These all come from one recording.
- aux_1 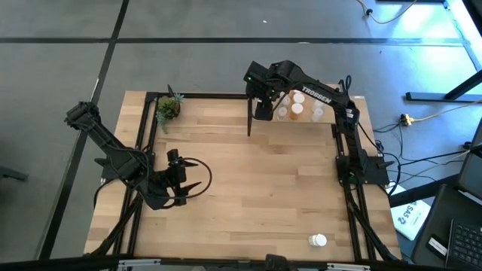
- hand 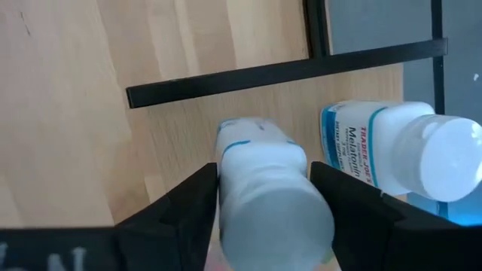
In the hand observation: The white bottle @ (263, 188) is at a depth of 74 millimeters.
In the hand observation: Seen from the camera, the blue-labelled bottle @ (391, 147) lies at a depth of 120 millimeters.
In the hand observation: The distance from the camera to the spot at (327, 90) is 180 millimeters.
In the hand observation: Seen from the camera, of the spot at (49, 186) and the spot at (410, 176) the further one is the spot at (49, 186).
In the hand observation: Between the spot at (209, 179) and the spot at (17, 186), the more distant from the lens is the spot at (17, 186).
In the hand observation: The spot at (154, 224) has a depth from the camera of 58 millimeters.
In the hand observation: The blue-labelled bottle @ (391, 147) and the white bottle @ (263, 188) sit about 83 millimeters from each other.
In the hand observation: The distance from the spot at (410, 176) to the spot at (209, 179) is 93 millimeters.
